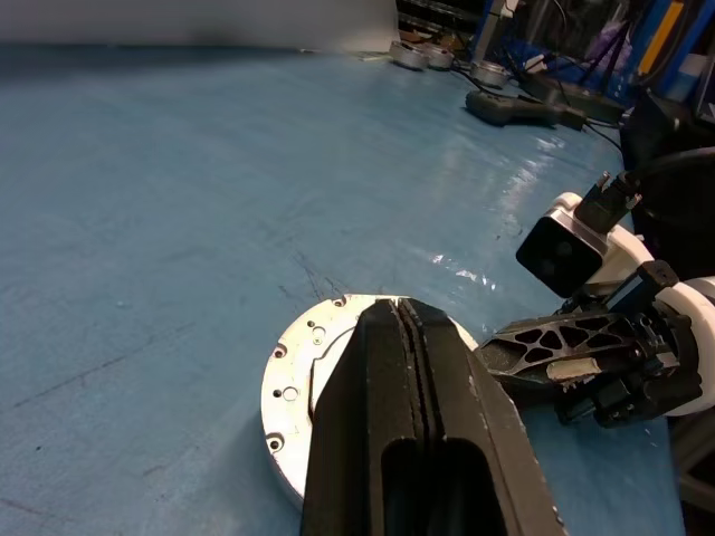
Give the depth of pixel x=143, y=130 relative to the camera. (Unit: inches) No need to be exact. about 15in
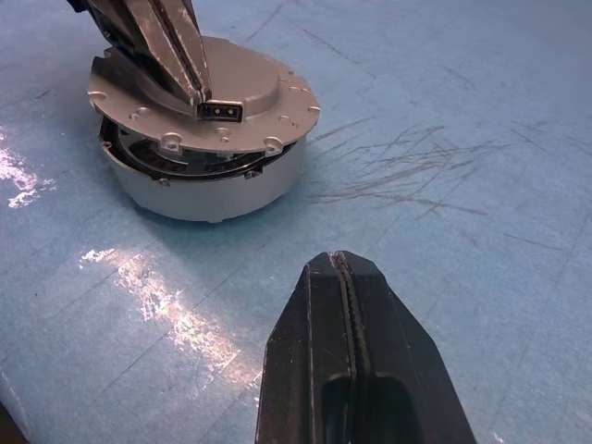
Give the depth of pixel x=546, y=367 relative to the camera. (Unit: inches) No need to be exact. about 5in
